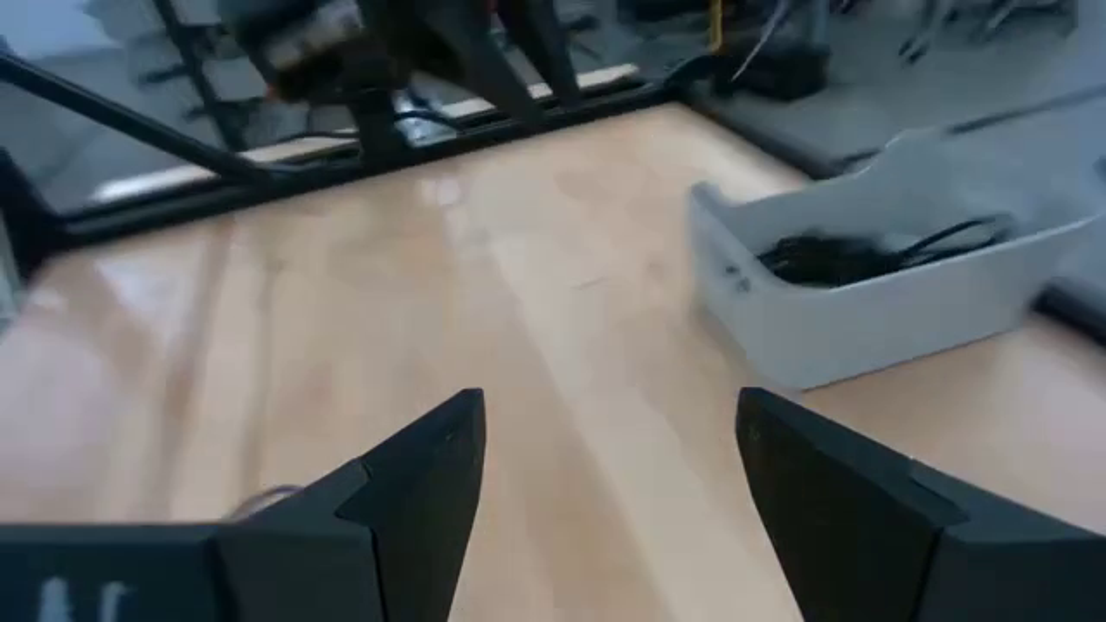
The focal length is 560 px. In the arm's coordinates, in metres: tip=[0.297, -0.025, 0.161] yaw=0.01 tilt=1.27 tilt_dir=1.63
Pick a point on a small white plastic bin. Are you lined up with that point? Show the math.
Small white plastic bin: pixel (819, 336)
Going straight down, the gripper lands: below the image
Error right in the image ≈ 0.111 m
Error up in the image ≈ 0.147 m
Image right, in the arm's axes = (cos(yaw), sin(yaw)) = (cos(0.01), sin(0.01)) = (1.000, 0.010)
Image up, in the arm's axes = (-sin(yaw), cos(yaw)) = (-0.010, 1.000)
Move = error right × image right + error up × image up = 0.111 × (1.000, 0.010) + 0.147 × (-0.010, 1.000) = (0.110, 0.148) m
Goal = tip + move = (0.297, -0.025) + (0.110, 0.148) = (0.407, 0.123) m
Distance to move = √(0.110² + 0.148²) = 0.184 m
Lined up (within 0.02 m)? 0.184 ≥ 0.02, so no
